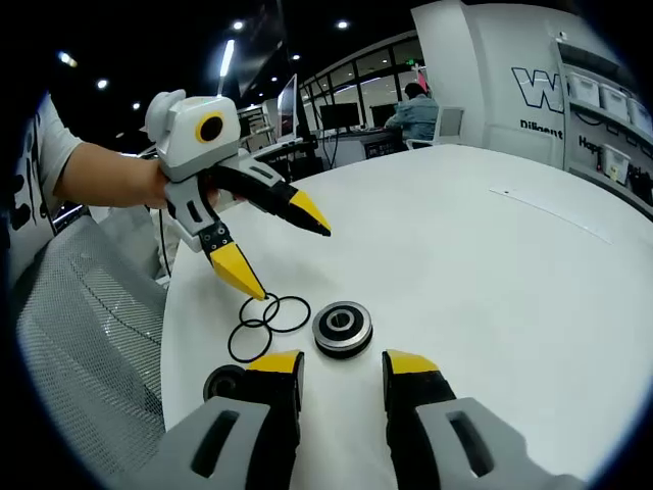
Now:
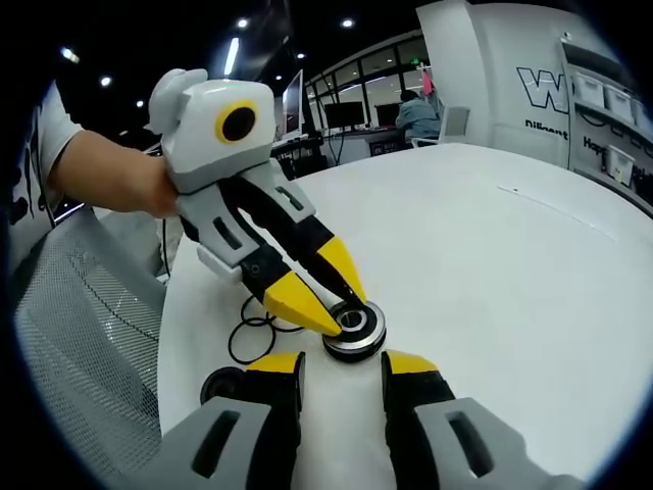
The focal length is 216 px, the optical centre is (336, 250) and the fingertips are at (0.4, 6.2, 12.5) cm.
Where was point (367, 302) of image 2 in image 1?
[354, 303]
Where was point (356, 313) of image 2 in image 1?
[344, 314]
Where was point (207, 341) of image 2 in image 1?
[207, 341]
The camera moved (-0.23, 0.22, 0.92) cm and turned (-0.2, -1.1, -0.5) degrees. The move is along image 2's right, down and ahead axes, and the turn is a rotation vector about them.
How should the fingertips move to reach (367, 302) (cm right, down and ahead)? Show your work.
In image 1: (354, 303)
Lens distortion: small
Without the rotation = (354, 303) rotated by (0.2, 1.1, 0.5) degrees = (358, 302)
Shift in x = 358 − 367 = -9 px, too small to triangulate
Depth ≈ 13.8 cm
Right of the camera = (x − centre x) × depth / focal length = (367 − 336) × 13.8 / 216 = 2.0 cm
Down from the camera = (y − centre y) × depth / focal length = (302 − 250) × 13.8 / 216 = 3.3 cm
From the fingertips = (right, down, depth) − fingertips = (2.0, 3.3, 13.8) − (0.4, 6.2, 12.5) = (1.6, -2.9, 1.3) cm
Is that point where the fingertips would close? no
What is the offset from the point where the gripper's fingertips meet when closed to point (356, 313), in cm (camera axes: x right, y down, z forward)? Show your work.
In image 1: (344, 314)
Lens distortion: small
Without the rotation = (344, 314) rotated by (0.2, 1.1, 0.5) degrees = (348, 313)
Shift in x = 348 − 356 = -8 px, too small to triangulate
Depth ≈ 13.3 cm
Right of the camera = (x − centre x) × depth / focal length = (356 − 336) × 13.3 / 216 = 1.2 cm
Down from the camera = (y − centre y) × depth / focal length = (313 − 250) × 13.3 / 216 = 3.9 cm
From the fingertips = (right, down, depth) − fingertips = (1.2, 3.9, 13.3) − (0.4, 6.2, 12.5) = (0.8, -2.3, 0.8) cm
Is that point where the fingertips would close? no
